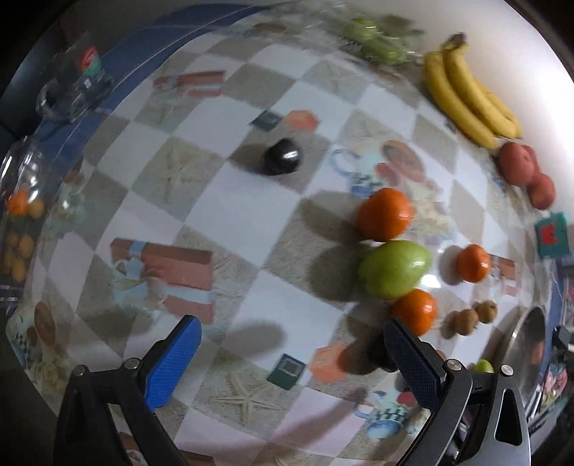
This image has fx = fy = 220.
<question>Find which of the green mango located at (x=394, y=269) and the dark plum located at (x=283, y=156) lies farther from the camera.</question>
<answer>the dark plum</answer>
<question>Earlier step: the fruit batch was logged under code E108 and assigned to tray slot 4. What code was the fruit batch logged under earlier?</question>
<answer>The fruit batch was logged under code E108.</answer>
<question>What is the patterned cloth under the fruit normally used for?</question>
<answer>Covering a table</answer>
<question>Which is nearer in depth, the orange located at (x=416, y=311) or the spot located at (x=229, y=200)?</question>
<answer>the orange</answer>
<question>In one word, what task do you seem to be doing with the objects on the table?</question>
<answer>Picking</answer>
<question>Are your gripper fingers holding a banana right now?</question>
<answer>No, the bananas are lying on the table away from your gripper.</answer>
